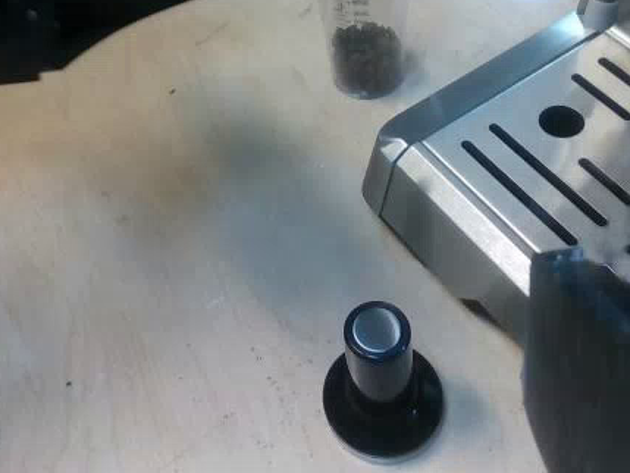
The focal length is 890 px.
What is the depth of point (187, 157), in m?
0.492
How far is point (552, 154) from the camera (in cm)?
38.6
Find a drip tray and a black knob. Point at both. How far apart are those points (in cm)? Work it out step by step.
Drip tray: pixel (555, 166), depth ≈ 38.3 cm
Black knob: pixel (382, 367), depth ≈ 33.1 cm
Gap in the image plane ≈ 10.9 cm
Depth gap = 38.3 - 33.1 = 5.2 cm
Distance = √(gap in the image plane² + depth gap²) = √(10.9² + 5.2²) = 12.1 cm
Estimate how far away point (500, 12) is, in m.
0.524
